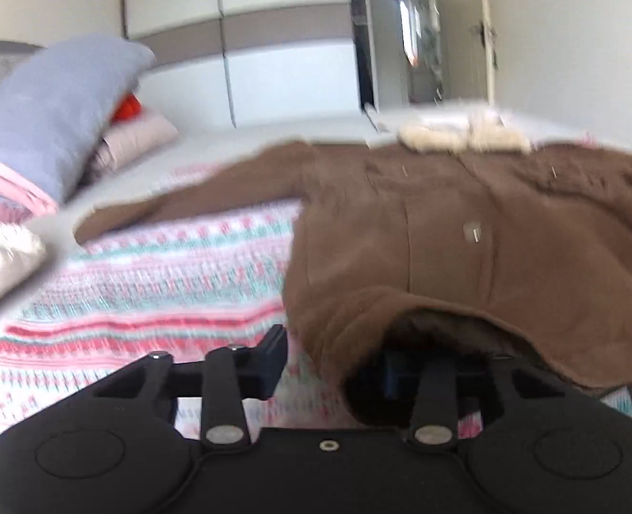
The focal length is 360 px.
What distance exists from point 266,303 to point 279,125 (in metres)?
1.18

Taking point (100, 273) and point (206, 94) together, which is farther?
point (206, 94)

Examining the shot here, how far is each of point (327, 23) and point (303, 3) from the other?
0.21m

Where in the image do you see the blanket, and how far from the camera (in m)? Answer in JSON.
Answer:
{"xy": [167, 279], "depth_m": 0.301}

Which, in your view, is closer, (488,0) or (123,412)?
(123,412)

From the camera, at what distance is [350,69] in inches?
82.89

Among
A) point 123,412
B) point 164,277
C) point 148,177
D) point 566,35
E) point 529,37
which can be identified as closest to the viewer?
point 123,412

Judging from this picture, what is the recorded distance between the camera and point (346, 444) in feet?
0.20

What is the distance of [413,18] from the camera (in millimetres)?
3282

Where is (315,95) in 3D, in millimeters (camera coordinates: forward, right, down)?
(2175, -7, -1059)

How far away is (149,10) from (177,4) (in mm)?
219

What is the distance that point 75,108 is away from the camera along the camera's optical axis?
2.438 ft

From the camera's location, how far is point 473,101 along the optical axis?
2.26 meters

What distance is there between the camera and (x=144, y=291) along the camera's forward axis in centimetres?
28.4

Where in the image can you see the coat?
[503,231]

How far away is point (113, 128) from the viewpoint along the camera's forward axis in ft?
3.06

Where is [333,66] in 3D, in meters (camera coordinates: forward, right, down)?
(2.089, 0.106, -1.242)

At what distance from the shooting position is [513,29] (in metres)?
1.64

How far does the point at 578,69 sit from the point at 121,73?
2.05m
